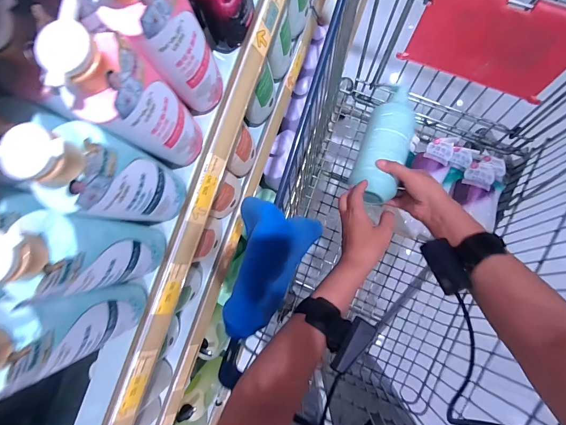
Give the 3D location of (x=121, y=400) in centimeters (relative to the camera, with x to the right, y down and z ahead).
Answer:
(-24.3, 28.3, 45.2)

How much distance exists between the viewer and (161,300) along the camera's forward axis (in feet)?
1.519

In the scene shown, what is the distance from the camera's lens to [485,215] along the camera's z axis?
660 mm

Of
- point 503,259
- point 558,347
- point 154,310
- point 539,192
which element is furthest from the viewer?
point 539,192

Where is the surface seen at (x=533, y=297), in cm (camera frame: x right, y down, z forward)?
(27.0, 9.2, 34.0)

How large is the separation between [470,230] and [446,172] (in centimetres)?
30.1

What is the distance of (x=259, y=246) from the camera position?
0.393 meters

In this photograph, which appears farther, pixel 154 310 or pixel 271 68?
pixel 271 68

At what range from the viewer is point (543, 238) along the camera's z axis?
54.0cm

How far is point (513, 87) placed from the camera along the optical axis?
0.614 meters

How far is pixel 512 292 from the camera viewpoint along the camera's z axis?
0.356 metres

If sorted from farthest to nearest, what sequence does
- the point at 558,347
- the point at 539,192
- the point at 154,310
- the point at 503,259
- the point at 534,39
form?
1. the point at 539,192
2. the point at 534,39
3. the point at 154,310
4. the point at 503,259
5. the point at 558,347

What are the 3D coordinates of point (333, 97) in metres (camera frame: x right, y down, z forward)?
(0.124, -0.286, 0.782)

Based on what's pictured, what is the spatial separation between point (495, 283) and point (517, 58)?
0.438 metres

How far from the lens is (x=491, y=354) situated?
0.514 m

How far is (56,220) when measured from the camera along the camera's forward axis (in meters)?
0.267

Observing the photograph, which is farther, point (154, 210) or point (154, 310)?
point (154, 310)

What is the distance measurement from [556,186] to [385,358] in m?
0.478

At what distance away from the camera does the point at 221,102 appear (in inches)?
18.46

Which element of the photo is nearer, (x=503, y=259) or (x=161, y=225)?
(x=503, y=259)

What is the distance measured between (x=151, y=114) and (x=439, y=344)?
0.709m

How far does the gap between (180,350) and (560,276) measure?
0.772 metres

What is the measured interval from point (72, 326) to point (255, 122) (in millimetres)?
575
